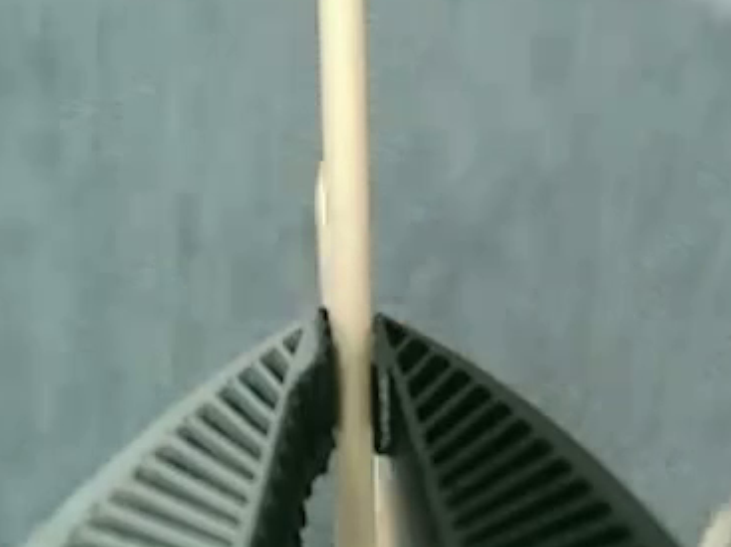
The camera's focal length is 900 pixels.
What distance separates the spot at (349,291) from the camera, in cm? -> 12.8 cm
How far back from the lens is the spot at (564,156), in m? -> 0.289 m
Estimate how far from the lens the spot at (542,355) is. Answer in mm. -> 250 mm
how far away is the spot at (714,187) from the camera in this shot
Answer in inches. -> 12.0 in
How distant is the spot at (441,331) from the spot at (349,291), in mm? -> 118 mm
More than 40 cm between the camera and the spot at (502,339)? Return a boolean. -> false
